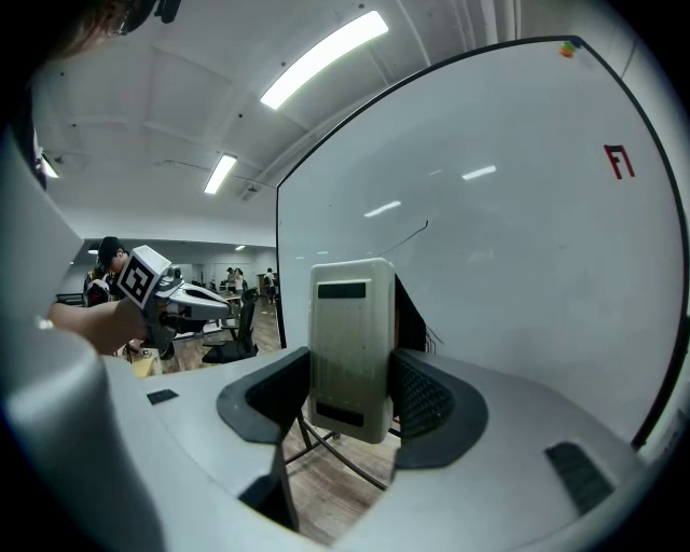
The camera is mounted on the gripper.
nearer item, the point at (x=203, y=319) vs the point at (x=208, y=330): the point at (x=203, y=319)
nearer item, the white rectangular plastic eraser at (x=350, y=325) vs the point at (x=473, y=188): the white rectangular plastic eraser at (x=350, y=325)
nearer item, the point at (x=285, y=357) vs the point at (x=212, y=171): the point at (x=285, y=357)
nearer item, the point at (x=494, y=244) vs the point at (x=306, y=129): the point at (x=494, y=244)
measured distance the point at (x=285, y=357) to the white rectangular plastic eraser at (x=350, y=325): 4.1 cm
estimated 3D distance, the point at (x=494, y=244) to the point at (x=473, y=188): 9.8 cm
